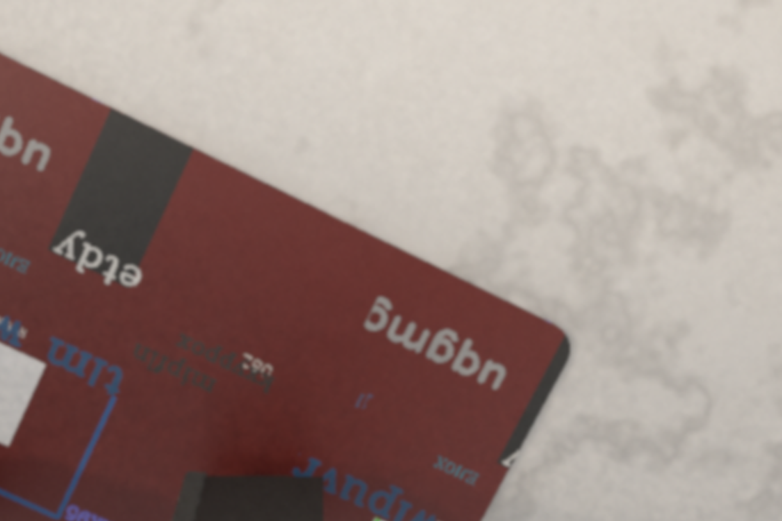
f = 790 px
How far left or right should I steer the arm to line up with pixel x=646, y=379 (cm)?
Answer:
right: 6.5 cm
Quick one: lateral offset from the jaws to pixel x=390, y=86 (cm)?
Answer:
right: 3.5 cm
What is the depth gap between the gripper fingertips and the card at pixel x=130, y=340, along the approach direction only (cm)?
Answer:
0.8 cm
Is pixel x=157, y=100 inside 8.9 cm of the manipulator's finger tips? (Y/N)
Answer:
Y
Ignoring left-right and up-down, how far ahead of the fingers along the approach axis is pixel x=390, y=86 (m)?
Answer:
0.014 m
